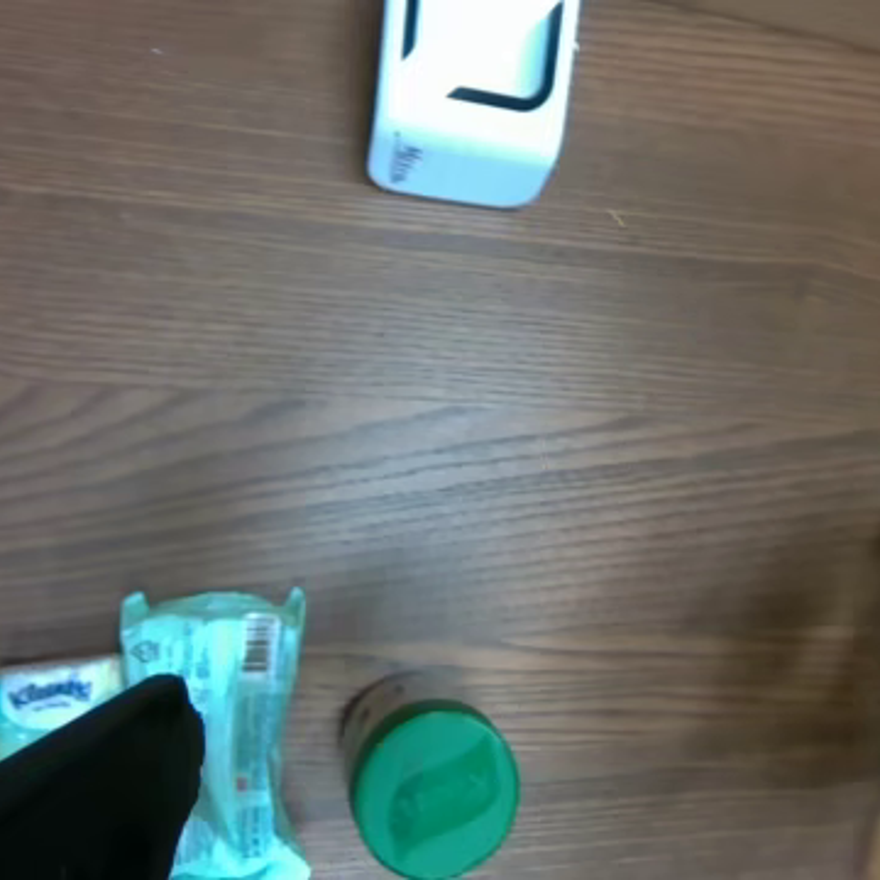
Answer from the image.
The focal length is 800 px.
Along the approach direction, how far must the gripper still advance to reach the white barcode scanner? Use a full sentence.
Only counting the approach direction, the white barcode scanner is forward of the fingertip plane by 332 millimetres.

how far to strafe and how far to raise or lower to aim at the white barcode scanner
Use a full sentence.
Aiming the tool tip at the white barcode scanner without moving forward requires 30 millimetres to the left and 73 millimetres up.

